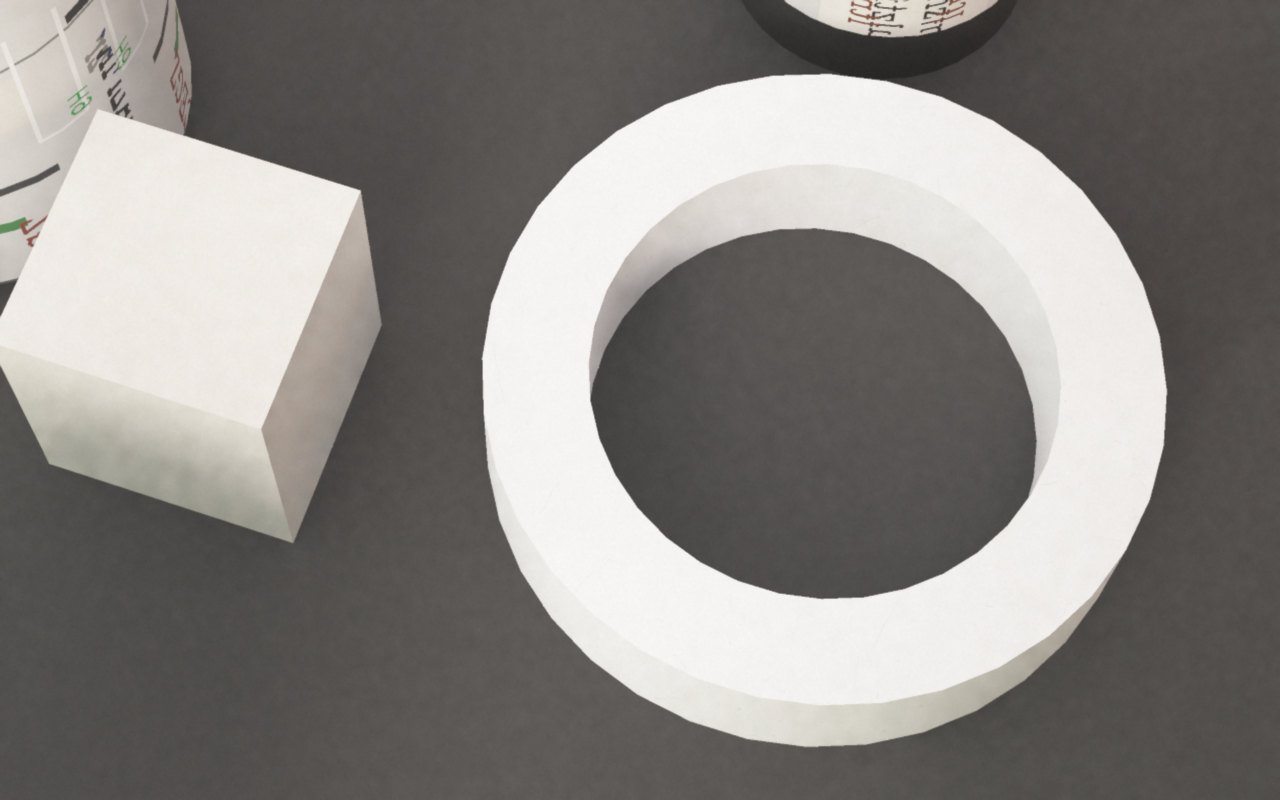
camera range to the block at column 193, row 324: 15.8 inches
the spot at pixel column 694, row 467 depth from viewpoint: 17.6 inches
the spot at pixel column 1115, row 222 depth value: 18.4 inches
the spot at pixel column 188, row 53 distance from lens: 18.7 inches
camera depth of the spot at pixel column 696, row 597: 16.3 inches
